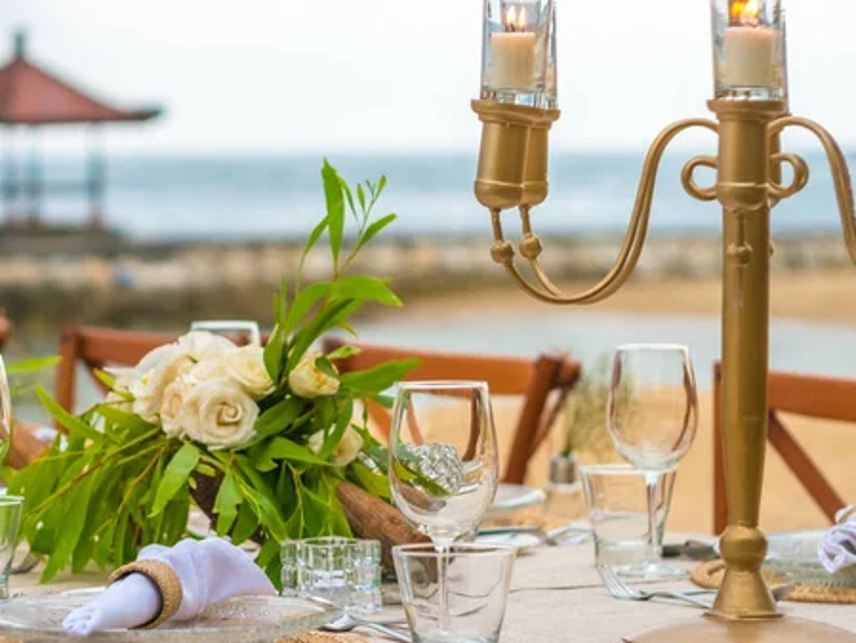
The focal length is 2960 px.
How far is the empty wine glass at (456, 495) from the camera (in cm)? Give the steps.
Edge pixels: (442, 381), (442, 628)
Real size ~ 19.1 cm
Size in the image = 628 - 381 = 247 px
Depth = focal length * real size / size in the image = 2960 * 19.1 / 247 = 228.9 cm
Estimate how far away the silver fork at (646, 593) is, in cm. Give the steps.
Edge pixels: (601, 579), (711, 606)
Real size ~ 9.6 cm
Size in the image = sqrt((711 - 601)**2 + (606 - 579)**2) = 113 px
Depth = focal length * real size / size in the image = 2960 * 9.6 / 113 = 251.5 cm
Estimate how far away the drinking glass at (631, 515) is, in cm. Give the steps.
Edge pixels: (625, 464), (626, 578)
Real size ~ 10.2 cm
Size in the image = sqrt((626 - 625)**2 + (578 - 464)**2) = 114 px
Depth = focal length * real size / size in the image = 2960 * 10.2 / 114 = 264.8 cm
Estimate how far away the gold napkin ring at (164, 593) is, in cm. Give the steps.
Edge pixels: (134, 560), (166, 622)
Real size ~ 5.3 cm
Size in the image = sqrt((166 - 134)**2 + (622 - 560)**2) = 70 px
Depth = focal length * real size / size in the image = 2960 * 5.3 / 70 = 224.1 cm
